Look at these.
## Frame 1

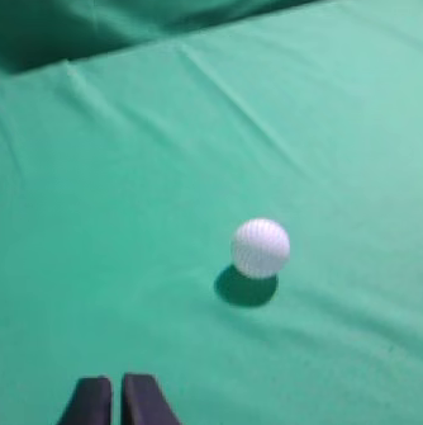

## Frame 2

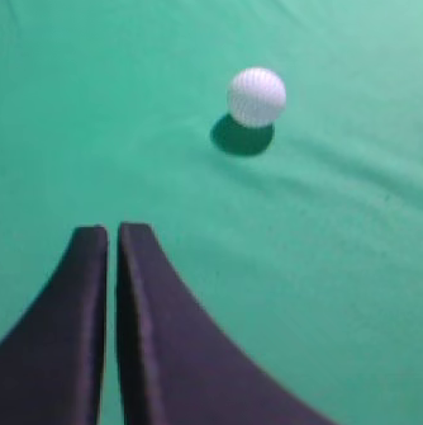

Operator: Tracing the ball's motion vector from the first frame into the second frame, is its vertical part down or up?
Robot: up
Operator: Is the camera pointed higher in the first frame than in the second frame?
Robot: yes
